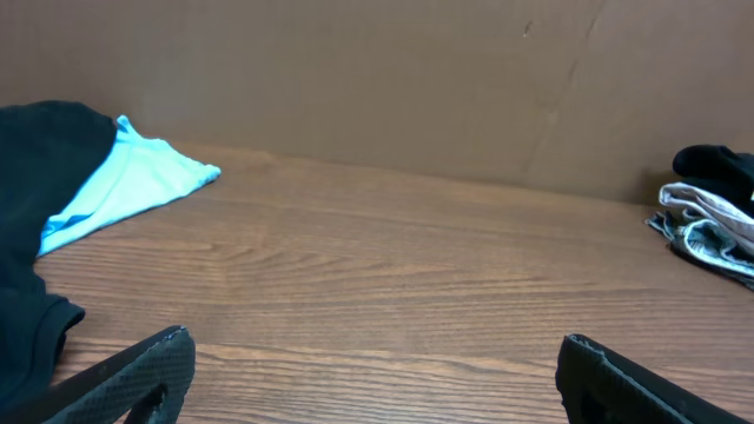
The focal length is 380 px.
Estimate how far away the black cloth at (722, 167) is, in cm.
56.6
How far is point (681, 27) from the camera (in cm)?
56.0
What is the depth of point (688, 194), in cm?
58.9
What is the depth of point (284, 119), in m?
0.57
